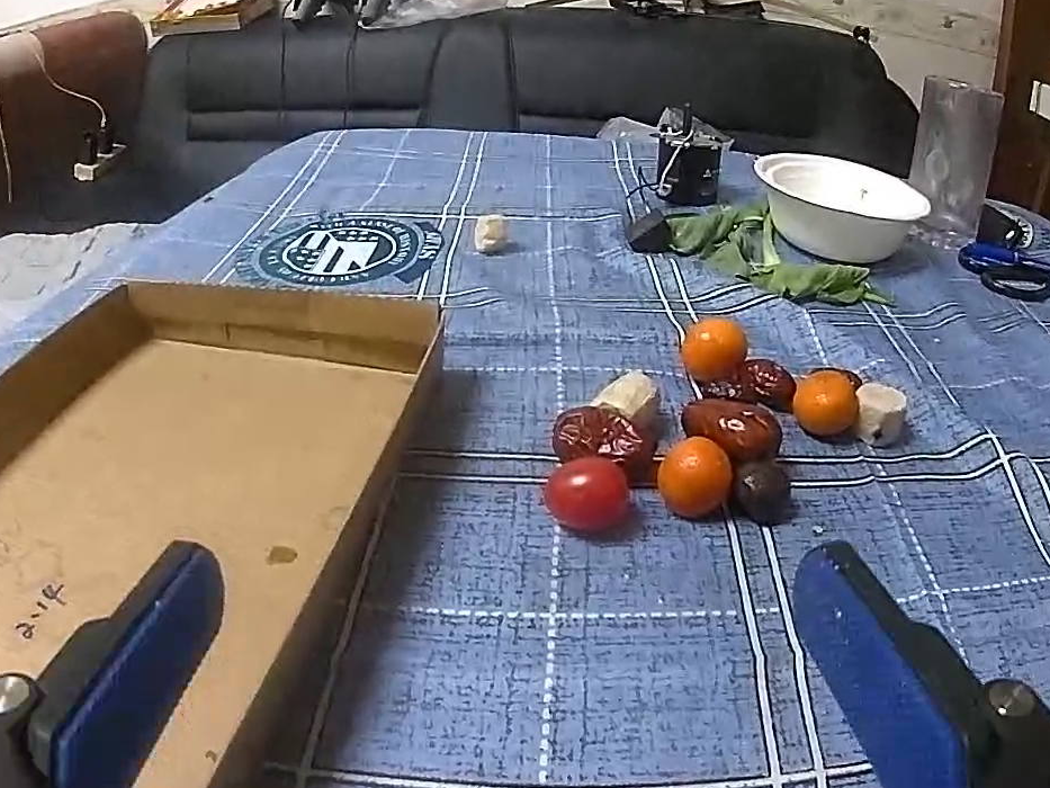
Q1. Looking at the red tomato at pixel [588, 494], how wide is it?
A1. 3.2 centimeters wide.

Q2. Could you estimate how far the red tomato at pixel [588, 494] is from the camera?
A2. About 24.8 centimeters from the camera.

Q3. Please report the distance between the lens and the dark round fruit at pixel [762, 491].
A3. About 25.7 centimeters from the camera.

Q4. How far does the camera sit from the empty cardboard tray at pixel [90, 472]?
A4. Somewhere near 26.8 centimeters.

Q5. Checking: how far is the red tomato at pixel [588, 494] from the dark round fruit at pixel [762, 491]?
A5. Close to 7.2 centimeters.

